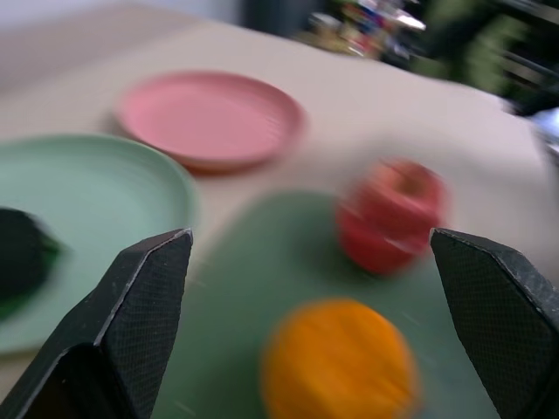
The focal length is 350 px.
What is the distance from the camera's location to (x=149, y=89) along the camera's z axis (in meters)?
0.39

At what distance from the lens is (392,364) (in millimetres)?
143

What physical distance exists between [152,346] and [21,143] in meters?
0.29

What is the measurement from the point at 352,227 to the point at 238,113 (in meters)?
0.24

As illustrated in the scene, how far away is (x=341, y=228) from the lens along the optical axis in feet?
0.78

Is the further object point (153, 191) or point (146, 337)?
point (153, 191)

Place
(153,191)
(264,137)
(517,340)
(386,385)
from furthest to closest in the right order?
(264,137) > (153,191) > (386,385) > (517,340)

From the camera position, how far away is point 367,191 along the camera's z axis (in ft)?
0.73

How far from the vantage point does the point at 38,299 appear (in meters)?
0.20

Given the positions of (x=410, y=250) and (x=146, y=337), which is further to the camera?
(x=410, y=250)

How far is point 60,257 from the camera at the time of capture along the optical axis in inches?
8.82

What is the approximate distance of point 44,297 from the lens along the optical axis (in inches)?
7.99

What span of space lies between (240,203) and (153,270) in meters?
0.22

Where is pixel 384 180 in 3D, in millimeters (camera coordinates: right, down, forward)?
(67, -20, 220)

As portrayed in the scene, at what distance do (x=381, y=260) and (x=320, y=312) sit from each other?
0.09 metres

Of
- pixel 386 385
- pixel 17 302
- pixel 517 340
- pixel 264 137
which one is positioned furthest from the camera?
pixel 264 137

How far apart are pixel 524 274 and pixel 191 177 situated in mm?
276

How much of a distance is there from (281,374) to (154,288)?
0.304ft

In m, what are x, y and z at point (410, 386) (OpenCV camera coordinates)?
(0.056, 0.074, 0.144)

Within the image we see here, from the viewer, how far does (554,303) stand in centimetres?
6.1

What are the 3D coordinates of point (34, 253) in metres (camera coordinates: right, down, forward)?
(-0.137, 0.024, 0.189)

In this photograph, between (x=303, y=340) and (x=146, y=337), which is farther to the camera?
(x=303, y=340)

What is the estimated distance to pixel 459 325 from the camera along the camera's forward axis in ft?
0.28
